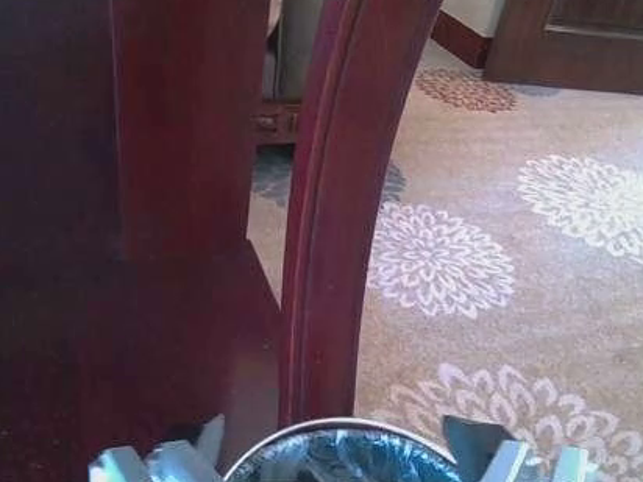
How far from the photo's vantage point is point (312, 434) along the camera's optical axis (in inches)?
17.75

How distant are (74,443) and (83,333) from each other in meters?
0.160

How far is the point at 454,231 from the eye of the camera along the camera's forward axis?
119.5 cm

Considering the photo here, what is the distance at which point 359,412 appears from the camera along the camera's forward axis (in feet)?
2.632

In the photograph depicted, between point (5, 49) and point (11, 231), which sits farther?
point (11, 231)

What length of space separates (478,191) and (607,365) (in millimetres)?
505

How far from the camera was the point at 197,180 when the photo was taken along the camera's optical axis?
837 millimetres

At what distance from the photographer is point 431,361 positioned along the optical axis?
2.954ft

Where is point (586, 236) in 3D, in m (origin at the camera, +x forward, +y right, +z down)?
(1.255, 0.536, -0.008)

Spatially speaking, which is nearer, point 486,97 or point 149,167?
point 149,167

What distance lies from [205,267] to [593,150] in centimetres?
117.4

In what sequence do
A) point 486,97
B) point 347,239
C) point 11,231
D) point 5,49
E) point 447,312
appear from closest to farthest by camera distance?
point 347,239
point 5,49
point 11,231
point 447,312
point 486,97

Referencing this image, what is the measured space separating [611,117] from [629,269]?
2.631 ft

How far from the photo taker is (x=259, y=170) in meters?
1.263

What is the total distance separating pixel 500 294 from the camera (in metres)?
1.058

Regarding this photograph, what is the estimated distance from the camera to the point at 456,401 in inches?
33.26

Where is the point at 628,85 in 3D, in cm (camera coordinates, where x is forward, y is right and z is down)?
(201.3, 97.9, -49.5)

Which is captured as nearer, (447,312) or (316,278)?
(316,278)

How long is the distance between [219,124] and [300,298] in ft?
1.174

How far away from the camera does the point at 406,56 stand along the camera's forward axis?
42.6 cm

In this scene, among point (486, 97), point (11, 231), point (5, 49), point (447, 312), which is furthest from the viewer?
point (486, 97)

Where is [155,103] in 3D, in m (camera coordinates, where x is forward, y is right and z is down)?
(0.762, -0.205, -0.168)

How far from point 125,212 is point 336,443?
0.500 metres
